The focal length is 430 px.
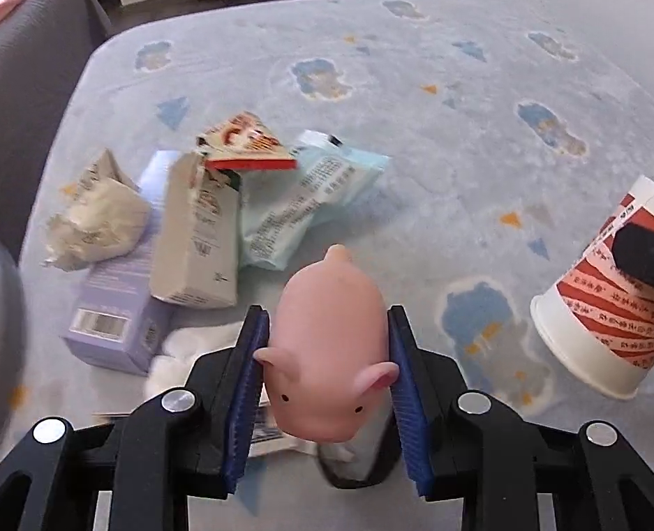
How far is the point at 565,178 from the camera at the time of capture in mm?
309

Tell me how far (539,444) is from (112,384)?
213 millimetres

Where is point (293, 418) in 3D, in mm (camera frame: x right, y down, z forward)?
(-8, 37, 99)

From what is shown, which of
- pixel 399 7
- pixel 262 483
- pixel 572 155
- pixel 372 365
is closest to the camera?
pixel 372 365

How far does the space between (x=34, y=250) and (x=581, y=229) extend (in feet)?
1.322

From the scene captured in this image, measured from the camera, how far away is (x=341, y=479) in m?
0.185

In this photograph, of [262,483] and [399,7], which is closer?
[262,483]

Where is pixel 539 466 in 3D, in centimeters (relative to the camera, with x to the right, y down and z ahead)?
(3.8, 3.8, 6.6)

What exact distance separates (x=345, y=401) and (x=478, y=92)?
380 millimetres

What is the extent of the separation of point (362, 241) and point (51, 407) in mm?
216

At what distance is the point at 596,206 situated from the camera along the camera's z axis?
0.951ft

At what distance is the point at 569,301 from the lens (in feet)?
0.520

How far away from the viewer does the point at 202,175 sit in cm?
21.9

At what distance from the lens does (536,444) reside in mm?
70

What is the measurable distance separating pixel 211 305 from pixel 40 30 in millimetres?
832

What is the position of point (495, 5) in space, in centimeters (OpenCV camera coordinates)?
(27.1, -40.5, 55.1)

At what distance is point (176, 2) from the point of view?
1.642 metres

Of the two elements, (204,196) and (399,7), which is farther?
(399,7)

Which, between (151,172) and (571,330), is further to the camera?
(151,172)

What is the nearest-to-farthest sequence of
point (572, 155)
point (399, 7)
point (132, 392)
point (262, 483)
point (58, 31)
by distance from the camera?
point (262, 483) → point (132, 392) → point (572, 155) → point (399, 7) → point (58, 31)

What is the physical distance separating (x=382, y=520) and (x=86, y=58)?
1.144 meters

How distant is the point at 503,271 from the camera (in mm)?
256

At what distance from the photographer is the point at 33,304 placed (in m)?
0.236
